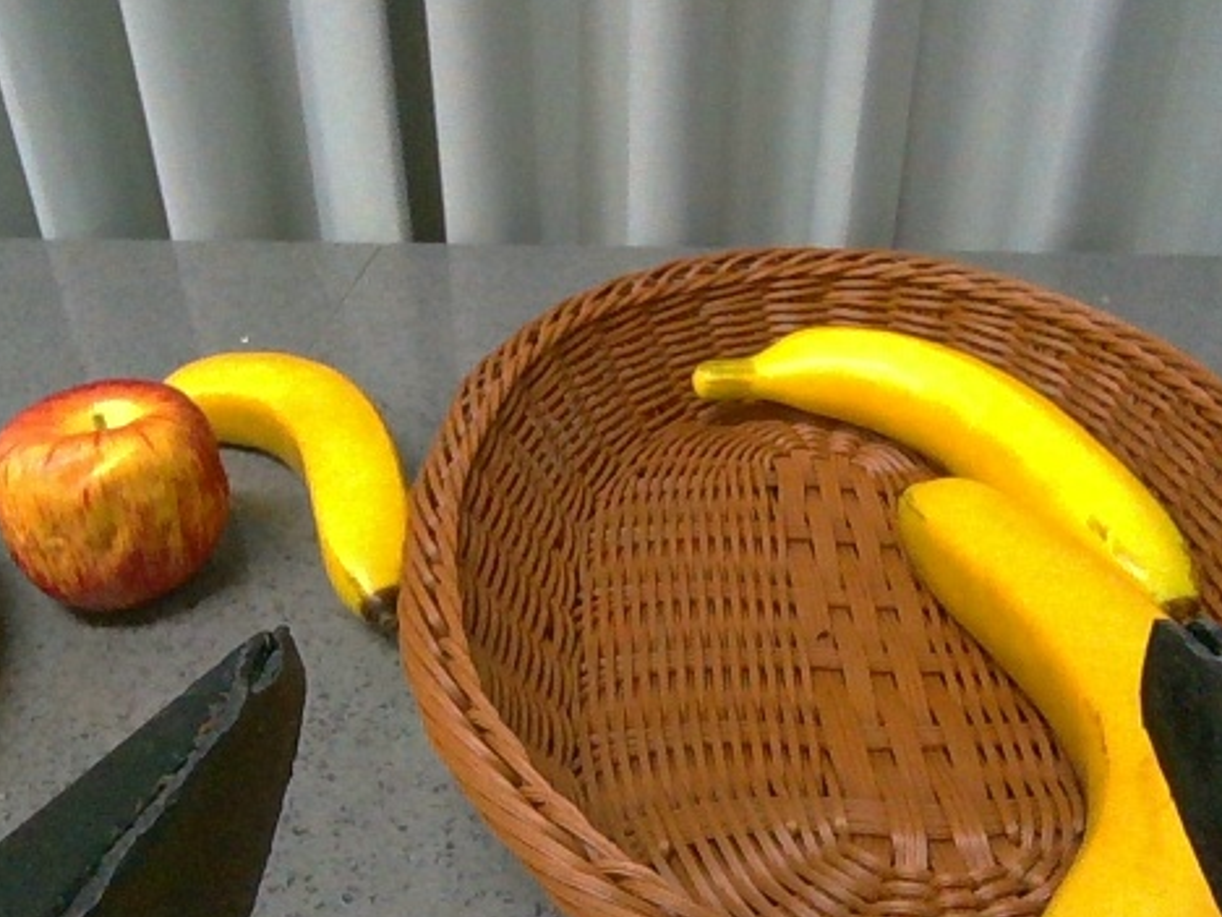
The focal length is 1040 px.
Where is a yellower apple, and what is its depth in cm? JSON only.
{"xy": [103, 471], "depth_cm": 31.8}
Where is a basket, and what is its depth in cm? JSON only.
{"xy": [690, 680], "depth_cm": 30.1}
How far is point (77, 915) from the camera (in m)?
0.065
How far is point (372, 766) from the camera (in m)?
0.289
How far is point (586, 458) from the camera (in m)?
0.384
